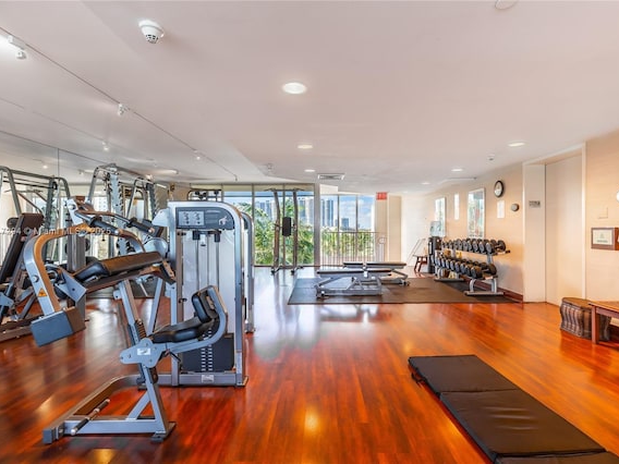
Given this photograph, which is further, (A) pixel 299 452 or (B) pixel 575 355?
(B) pixel 575 355

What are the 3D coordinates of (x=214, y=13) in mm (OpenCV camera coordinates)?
(-492, -1133, 1728)

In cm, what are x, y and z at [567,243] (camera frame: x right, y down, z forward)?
(401, 18, 499)

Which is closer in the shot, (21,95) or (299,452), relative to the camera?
(299,452)

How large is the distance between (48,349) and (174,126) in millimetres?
3095

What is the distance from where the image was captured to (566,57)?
2.08 m

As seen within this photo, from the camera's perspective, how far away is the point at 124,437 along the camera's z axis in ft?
7.08

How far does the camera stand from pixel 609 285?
3.80 m

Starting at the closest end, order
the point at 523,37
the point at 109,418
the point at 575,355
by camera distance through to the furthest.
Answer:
the point at 523,37
the point at 109,418
the point at 575,355

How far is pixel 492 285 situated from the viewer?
20.4 ft

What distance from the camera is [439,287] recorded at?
7020 mm

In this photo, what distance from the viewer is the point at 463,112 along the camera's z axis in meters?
3.13

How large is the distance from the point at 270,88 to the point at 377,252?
32.4ft

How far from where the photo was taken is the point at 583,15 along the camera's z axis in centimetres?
167

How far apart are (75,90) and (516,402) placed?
4.77 meters

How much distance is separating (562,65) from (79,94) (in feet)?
14.1

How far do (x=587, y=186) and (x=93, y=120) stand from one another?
6385 mm

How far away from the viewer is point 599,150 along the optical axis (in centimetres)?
393

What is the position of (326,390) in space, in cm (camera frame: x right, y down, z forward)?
(14, 129, 267)

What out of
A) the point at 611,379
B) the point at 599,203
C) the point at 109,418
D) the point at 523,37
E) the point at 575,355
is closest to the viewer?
the point at 523,37

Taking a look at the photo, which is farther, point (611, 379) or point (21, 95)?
point (21, 95)

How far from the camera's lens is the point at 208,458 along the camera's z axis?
193 centimetres

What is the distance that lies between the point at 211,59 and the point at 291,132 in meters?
1.73
